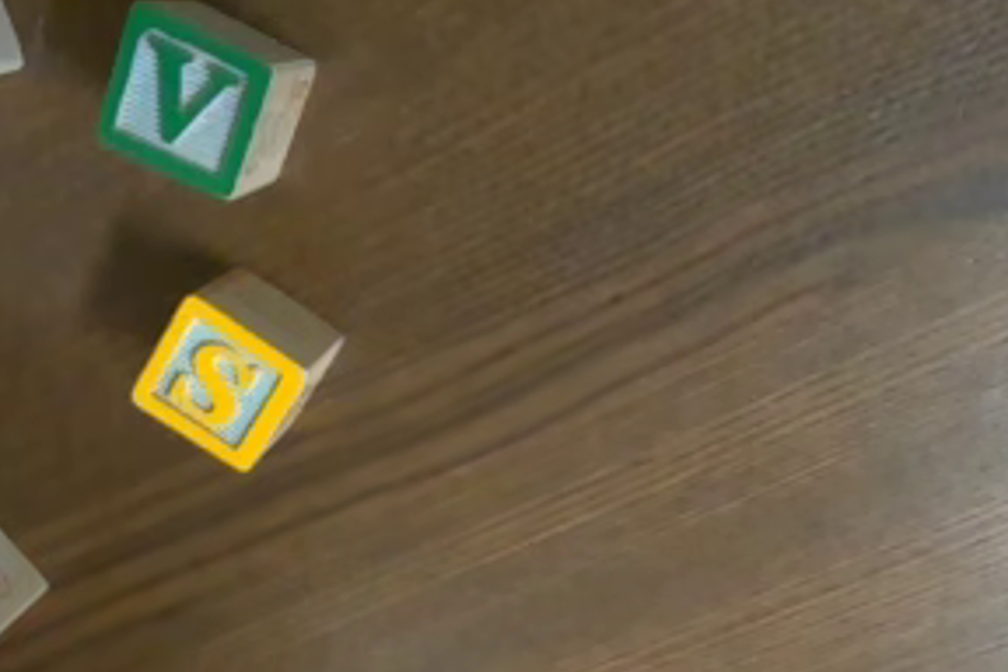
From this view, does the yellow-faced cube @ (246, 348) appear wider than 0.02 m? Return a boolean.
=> true
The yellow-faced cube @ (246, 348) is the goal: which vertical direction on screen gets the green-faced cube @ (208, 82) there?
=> down
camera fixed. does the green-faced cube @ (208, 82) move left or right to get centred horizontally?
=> right
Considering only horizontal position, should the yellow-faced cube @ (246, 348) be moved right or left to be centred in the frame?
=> right
